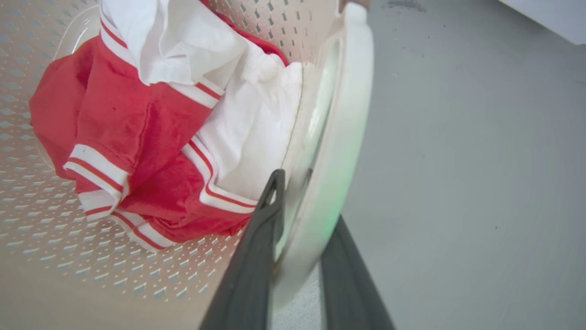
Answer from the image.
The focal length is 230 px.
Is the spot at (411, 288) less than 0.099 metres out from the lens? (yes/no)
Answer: no
